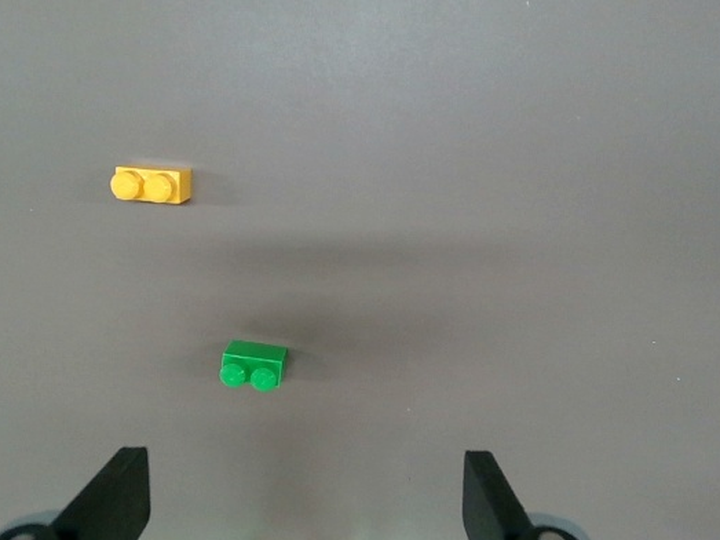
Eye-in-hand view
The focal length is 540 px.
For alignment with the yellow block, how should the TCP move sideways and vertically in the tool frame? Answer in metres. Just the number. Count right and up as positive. [-0.185, 0.103]
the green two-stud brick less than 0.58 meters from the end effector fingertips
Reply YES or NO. YES
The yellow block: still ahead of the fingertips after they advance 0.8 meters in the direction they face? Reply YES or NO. NO
